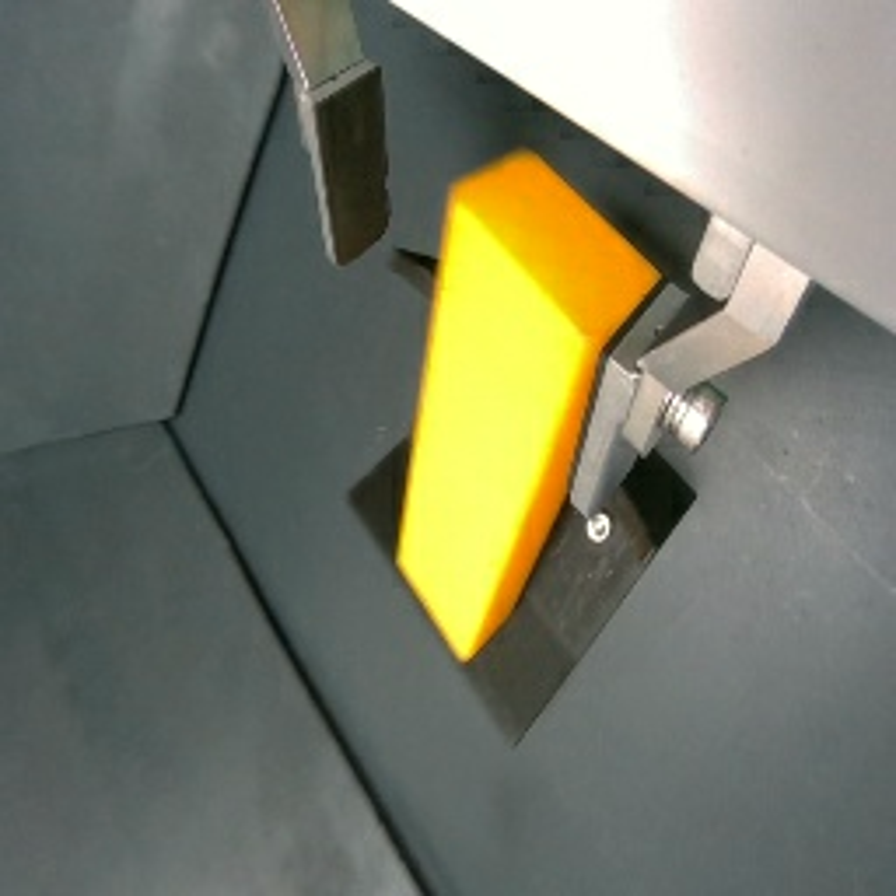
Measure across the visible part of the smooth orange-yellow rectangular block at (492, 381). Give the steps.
True size ≈ 14.8 cm
Opposite edges: (408, 579), (573, 192)
Apparent size = √((573 − 408)² + (579 − 192)²) = 421 px
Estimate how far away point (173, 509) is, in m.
0.40
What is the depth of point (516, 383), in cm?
14.5
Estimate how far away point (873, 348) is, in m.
0.18
